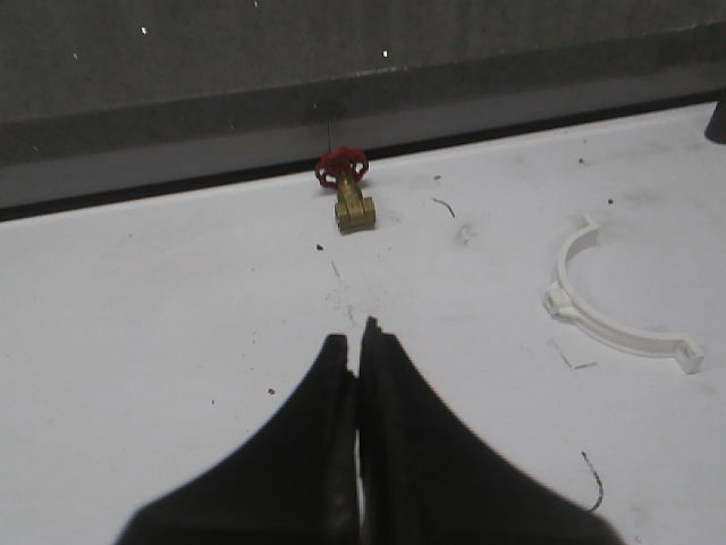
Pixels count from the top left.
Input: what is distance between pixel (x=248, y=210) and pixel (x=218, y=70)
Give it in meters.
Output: Around 0.133 meters.
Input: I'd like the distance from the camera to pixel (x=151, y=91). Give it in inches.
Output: I'd say 19.6 inches.
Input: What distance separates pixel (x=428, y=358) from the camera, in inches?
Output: 15.6 inches.
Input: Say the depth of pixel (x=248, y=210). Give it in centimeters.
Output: About 52.5 centimeters from the camera.
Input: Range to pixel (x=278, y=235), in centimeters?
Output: Maybe 49.9 centimeters.
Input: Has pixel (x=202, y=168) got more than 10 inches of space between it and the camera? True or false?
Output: true
